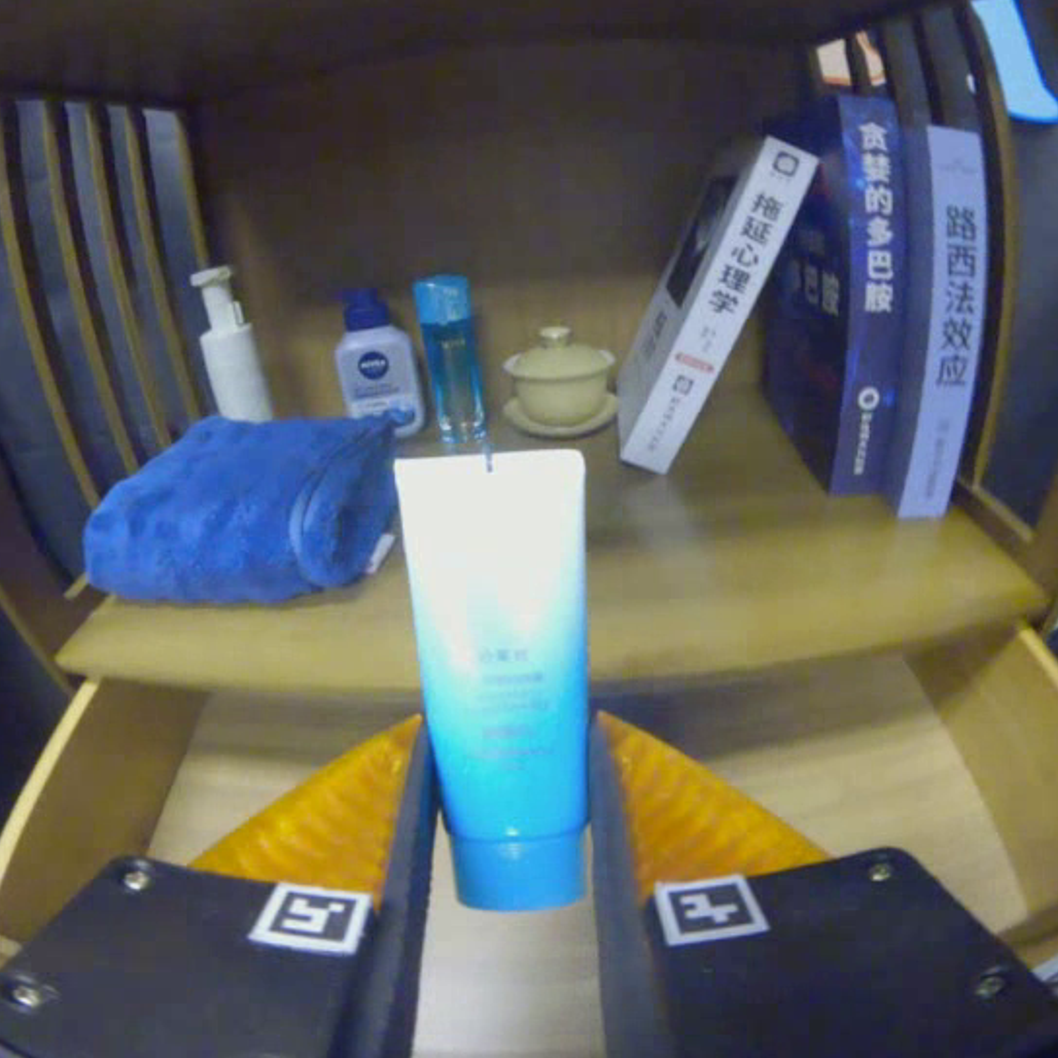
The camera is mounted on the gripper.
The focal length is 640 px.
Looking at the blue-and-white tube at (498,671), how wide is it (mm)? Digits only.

34

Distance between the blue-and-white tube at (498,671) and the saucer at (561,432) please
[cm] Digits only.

34.2

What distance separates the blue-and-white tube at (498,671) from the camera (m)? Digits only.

0.122

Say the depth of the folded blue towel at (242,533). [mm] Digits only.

299

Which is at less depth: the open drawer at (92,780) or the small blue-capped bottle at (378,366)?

open drawer

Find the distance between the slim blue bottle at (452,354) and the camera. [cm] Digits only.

45.0

